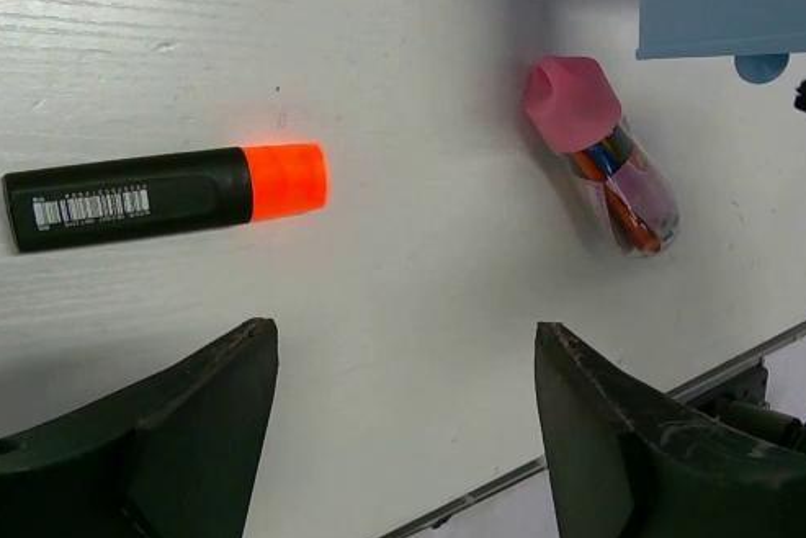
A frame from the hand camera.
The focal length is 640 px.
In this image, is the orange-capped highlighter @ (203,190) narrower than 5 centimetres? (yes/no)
Yes.

